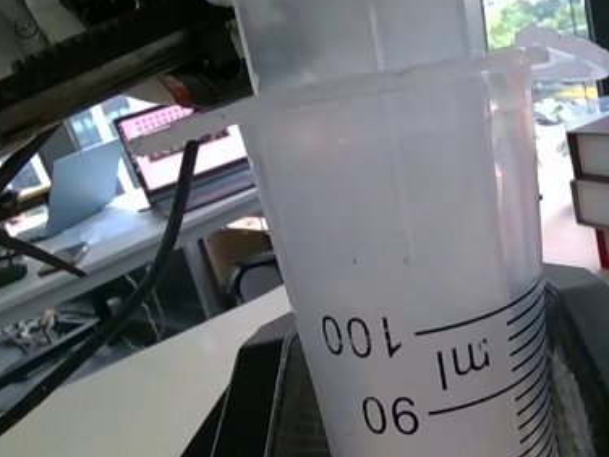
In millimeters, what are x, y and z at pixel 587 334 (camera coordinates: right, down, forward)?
(32, 12, 69)

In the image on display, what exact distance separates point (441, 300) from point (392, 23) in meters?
0.03

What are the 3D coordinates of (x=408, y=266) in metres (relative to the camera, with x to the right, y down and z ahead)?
(0.011, 0.004, 0.068)

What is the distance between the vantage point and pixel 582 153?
1.611 ft

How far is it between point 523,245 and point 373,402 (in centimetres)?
2.5

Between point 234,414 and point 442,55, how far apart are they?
45 mm

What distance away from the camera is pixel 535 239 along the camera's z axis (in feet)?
0.25

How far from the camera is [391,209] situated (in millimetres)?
67

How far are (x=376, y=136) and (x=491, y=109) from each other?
0.01 metres

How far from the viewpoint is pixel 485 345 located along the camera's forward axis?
70 mm

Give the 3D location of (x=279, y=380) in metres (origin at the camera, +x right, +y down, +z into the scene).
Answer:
(-0.003, 0.018, 0.076)

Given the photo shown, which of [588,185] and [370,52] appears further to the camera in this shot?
[588,185]

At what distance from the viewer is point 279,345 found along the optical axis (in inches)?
3.20

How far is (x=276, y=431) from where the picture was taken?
2.68 inches

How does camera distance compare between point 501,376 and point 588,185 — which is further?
point 588,185

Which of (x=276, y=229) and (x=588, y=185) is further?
(x=588, y=185)

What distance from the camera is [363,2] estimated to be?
0.223ft

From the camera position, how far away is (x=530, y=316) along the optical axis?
72 millimetres

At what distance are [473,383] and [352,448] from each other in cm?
1.8

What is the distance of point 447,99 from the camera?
66mm

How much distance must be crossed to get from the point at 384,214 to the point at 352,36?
0.063 ft
